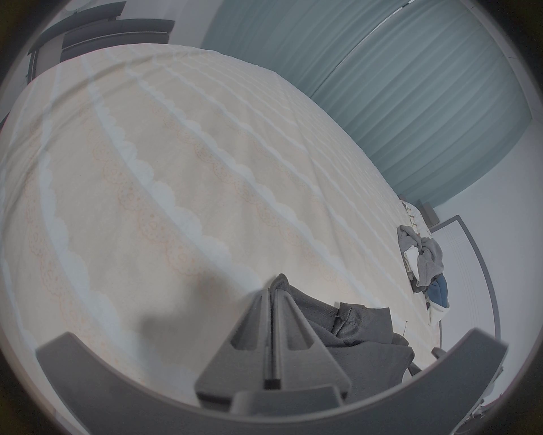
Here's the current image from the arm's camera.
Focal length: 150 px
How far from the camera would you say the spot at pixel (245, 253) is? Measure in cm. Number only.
10.7
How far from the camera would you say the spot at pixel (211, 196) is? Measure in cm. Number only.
11.3
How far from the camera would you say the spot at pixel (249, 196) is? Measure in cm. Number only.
13.4
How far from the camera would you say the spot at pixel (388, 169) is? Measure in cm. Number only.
114.2
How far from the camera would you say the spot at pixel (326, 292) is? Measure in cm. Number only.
13.0
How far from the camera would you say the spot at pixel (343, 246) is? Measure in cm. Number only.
18.0
